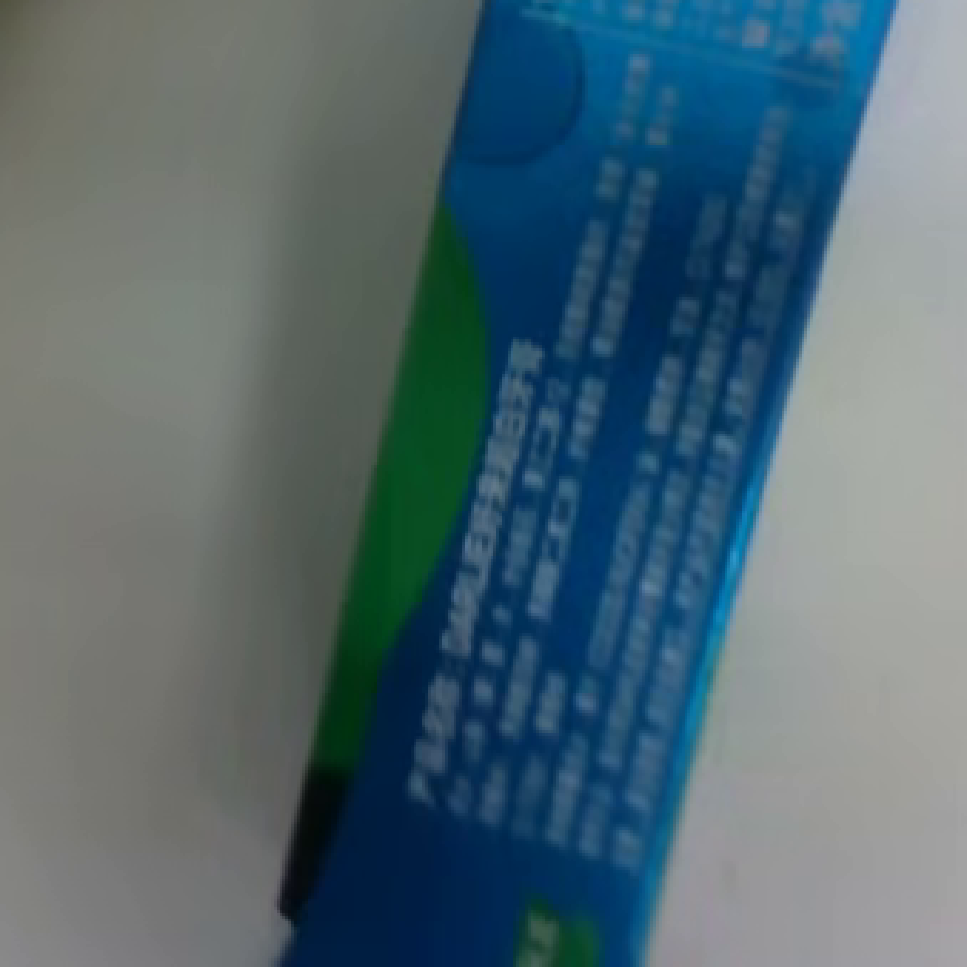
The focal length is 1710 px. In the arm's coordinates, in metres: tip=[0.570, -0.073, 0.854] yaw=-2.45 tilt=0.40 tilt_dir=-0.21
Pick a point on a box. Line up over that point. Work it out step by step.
Box: at (666, 255)
Going straight down, the gripper lands at: (568, 536)
Gap right in the picture ≈ 0.009 m
Gap up in the picture ≈ 0.030 m
Picture right, in the arm's axes = (cos(yaw), sin(yaw)) = (cos(-2.45), sin(-2.45)) = (-0.770, -0.638)
Picture up, in the arm's axes = (-sin(yaw), cos(yaw)) = (0.638, -0.770)
Move = gap right · picture right + gap up · picture up = 0.009 · (-0.770, -0.638) + 0.030 · (0.638, -0.770) = (0.012, -0.029) m
New position = tip + move = (0.570, -0.073) + (0.012, -0.029) = (0.582, -0.102) m
Length of the move = √(0.012² + (-0.029)²) = 0.031 m
Lined up to begin with (within 0.02 m)? 0.031 ≥ 0.02, so no
